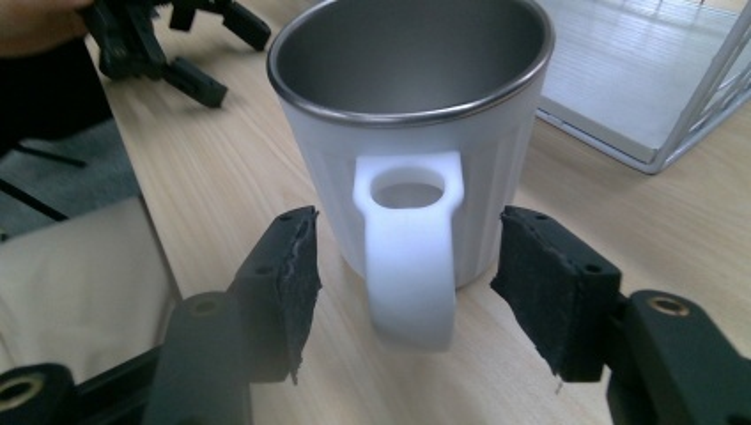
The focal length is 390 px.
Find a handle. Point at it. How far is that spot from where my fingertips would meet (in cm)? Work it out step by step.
Where the fingertips would meet: at (405, 234), depth ≈ 11.2 cm
Handle: at (418, 271), depth ≈ 8.0 cm
Ahead = object depth − fingertip depth = 8.0 − 11.2 = -3.2 cm
Right of the fingertips ≈ 0.0 cm
Down from the fingertips ≈ 0.6 cm
Total distance = √(ahead² + right² + down²) = √((-3.2)² + 0.0² + 0.6²) = 3.3 cm
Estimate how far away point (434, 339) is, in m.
0.091
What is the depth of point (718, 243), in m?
0.167
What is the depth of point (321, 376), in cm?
15.5
